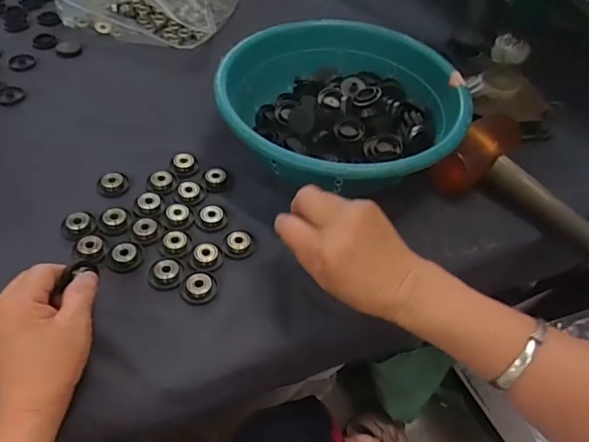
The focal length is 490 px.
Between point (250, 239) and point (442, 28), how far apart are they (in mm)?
564

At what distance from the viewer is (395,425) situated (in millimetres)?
821

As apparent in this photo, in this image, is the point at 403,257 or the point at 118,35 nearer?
the point at 403,257

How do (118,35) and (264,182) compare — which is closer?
(264,182)

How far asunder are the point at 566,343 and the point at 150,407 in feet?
1.018

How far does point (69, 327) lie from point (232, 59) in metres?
0.334

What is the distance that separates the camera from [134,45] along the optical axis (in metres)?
0.726

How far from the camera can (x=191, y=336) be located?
411 mm

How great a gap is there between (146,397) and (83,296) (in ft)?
0.310

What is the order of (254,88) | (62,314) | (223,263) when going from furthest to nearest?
(254,88) > (223,263) > (62,314)

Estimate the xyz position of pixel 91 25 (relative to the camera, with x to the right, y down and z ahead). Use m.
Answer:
(-0.304, -0.293, 0.734)

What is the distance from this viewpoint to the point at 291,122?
0.559m

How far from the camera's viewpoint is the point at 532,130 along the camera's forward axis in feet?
2.008

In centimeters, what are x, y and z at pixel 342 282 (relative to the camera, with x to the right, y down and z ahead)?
(3.4, 4.4, 35.0)

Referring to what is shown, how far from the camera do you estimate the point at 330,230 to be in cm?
34.7

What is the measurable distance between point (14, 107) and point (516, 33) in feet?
2.041

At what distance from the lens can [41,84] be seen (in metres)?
0.653

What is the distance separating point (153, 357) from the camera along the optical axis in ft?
1.300

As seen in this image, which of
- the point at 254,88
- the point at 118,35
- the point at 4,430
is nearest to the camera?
the point at 4,430

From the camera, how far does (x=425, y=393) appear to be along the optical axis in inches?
31.62

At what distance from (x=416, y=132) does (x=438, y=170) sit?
0.166 feet

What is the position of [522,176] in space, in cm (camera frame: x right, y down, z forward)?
(23.7, -4.6, 51.1)

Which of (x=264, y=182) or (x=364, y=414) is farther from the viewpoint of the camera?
(x=364, y=414)
